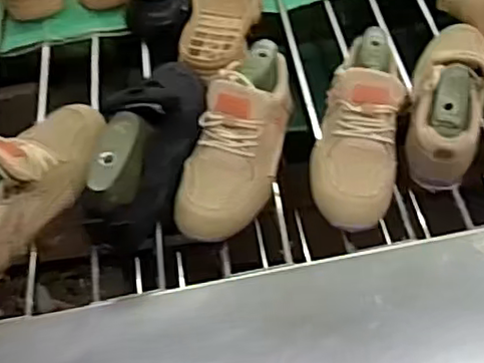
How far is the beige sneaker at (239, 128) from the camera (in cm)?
73.1
